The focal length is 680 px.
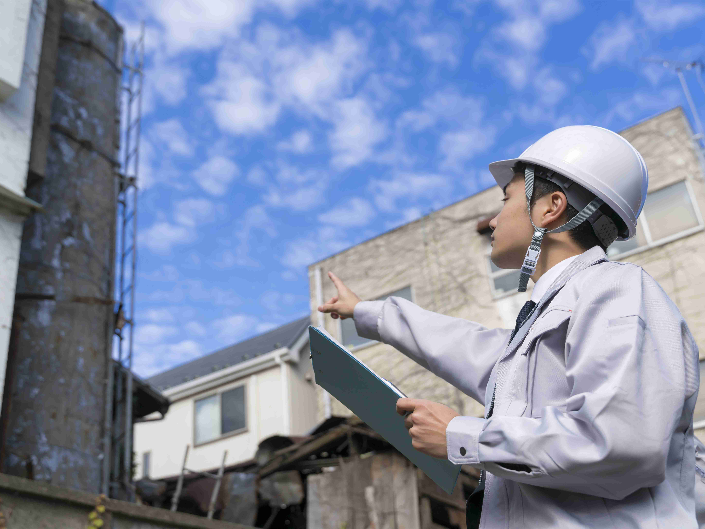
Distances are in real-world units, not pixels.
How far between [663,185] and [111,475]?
11.5 m

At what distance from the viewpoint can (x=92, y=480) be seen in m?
7.57

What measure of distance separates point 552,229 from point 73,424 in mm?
6700

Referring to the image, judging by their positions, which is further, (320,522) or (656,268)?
(656,268)

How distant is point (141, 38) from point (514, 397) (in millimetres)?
10568

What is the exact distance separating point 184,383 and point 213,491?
907 centimetres

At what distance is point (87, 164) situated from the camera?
28.8 feet

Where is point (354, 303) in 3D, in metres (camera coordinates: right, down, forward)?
(0.01, 0.15, 2.74)

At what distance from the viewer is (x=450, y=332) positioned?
2.47 m

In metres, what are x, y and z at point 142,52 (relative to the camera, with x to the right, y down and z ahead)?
(-3.33, -3.36, 10.84)

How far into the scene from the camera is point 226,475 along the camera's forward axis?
42.4 ft

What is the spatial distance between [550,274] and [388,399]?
0.63 metres

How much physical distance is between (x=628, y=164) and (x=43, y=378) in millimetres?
6742

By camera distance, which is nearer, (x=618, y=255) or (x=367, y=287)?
(x=618, y=255)

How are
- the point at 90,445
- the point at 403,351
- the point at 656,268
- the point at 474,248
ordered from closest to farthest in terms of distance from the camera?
the point at 403,351 < the point at 90,445 < the point at 656,268 < the point at 474,248

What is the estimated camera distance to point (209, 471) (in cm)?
1748

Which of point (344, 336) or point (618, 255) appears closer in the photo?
point (618, 255)

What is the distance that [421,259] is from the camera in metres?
17.3

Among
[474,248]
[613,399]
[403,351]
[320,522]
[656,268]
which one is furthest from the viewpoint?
[474,248]

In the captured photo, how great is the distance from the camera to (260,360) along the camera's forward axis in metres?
19.8

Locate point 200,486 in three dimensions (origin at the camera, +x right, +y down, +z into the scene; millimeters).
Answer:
(-2966, 4319, 13336)

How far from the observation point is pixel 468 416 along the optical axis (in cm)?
155

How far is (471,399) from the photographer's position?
577 inches
